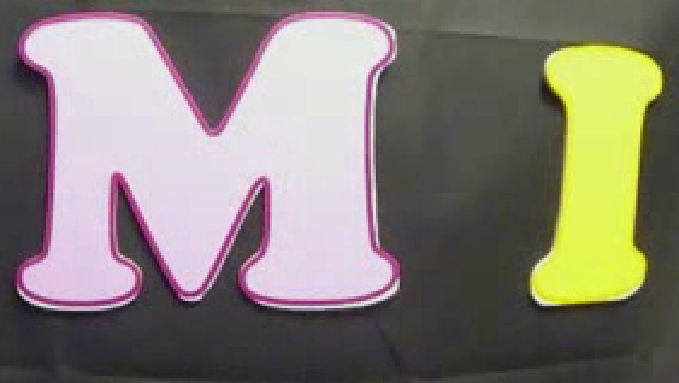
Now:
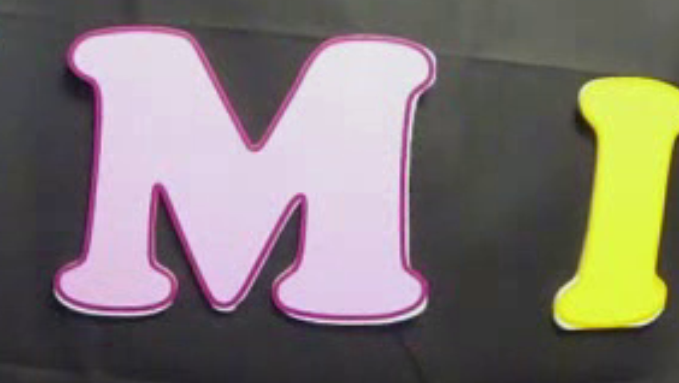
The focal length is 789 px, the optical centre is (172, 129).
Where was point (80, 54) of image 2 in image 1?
[32, 44]
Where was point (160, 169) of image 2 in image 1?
[118, 158]
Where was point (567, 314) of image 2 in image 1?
[544, 290]
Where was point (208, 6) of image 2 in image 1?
out of view
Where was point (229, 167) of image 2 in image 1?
[189, 153]
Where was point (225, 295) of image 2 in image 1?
[191, 284]
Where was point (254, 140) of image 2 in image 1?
[212, 125]
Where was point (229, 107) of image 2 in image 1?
[187, 91]
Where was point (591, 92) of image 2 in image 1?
[557, 62]
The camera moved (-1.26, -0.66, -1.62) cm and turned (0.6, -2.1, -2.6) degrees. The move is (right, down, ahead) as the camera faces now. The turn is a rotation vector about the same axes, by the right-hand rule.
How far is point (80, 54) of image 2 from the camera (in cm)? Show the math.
Match in image 1: (32, 44)
Lens distortion: too large to triangulate
Estimated depth: about 76.1 cm
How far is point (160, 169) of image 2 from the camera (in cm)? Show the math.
Match in image 1: (118, 158)
Lens distortion: small
With the camera's turn undone = (118, 158) rotated by (-0.6, 2.1, 2.6) degrees = (146, 164)
Parallax in x = 146 - 160 = -14 px
Pixels from centre = 146 - 172 = -26 px
Depth = (focal length * move right - pixels from centre * move ahead) / parallax = (789 * (-1.26) - (-26) * (-1.62)) / (-14) = (-994.14 - 42.12) / (-14) = -1036.26 / (-14) = 74.0 cm
